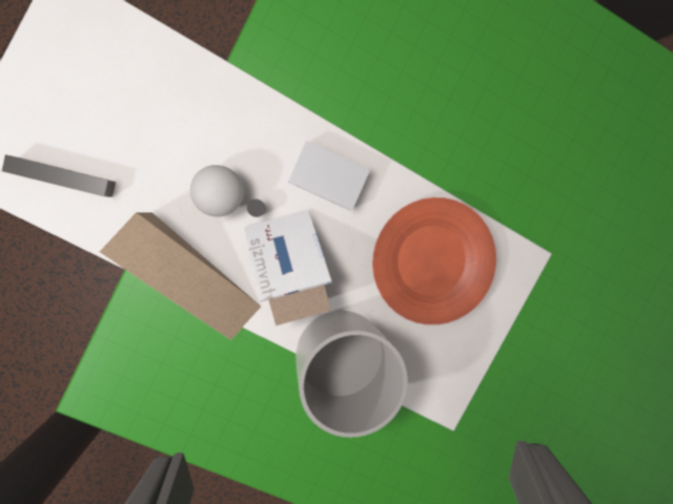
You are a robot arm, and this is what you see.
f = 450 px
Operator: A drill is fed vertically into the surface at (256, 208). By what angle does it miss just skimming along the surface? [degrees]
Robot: 90
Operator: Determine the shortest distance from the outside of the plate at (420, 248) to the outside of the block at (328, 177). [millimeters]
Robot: 40
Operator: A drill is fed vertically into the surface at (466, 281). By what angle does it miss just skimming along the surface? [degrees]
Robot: 63
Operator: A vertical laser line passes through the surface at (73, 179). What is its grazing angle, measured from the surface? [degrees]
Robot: 89
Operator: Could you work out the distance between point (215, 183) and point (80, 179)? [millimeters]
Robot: 133
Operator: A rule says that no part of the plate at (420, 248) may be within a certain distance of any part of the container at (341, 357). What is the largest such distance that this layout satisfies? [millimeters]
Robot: 26
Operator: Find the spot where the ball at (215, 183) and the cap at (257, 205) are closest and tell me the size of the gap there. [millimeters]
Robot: 7
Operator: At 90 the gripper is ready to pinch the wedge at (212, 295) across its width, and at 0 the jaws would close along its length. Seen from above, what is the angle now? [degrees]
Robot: 45
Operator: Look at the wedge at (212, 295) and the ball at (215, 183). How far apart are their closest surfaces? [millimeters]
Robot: 37
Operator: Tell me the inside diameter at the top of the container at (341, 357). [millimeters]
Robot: 95
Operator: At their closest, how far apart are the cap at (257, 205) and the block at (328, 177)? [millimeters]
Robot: 33
